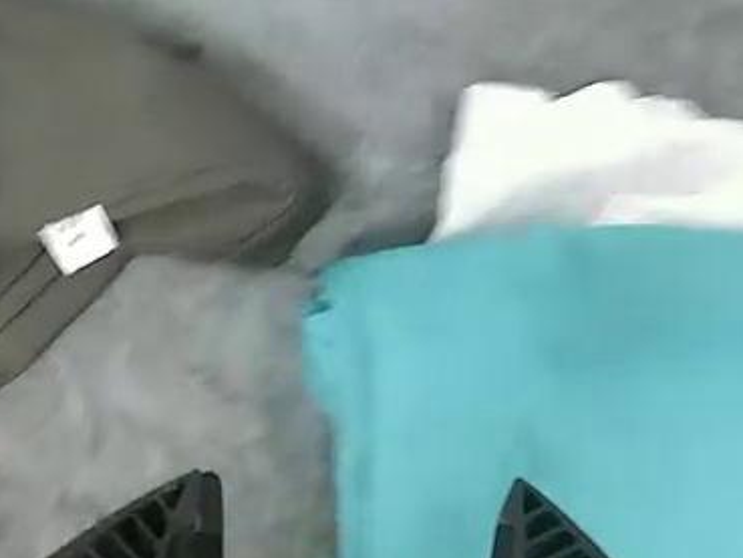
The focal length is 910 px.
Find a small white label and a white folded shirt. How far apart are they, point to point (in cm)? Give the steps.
Small white label: pixel (79, 240), depth ~ 24.1 cm
White folded shirt: pixel (592, 150), depth ~ 25.0 cm
Gap across the image ~ 14.1 cm
Depth gap = 25.0 - 24.1 = 0.9 cm
Total distance = sqrt(gap across the image**2 + depth gap**2) = sqrt(14.1**2 + 0.9**2) = 14.1 cm
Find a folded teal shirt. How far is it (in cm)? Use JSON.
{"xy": [633, 472], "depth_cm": 24.0}
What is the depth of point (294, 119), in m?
0.248
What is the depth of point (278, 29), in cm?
24.4
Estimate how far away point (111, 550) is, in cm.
11.3
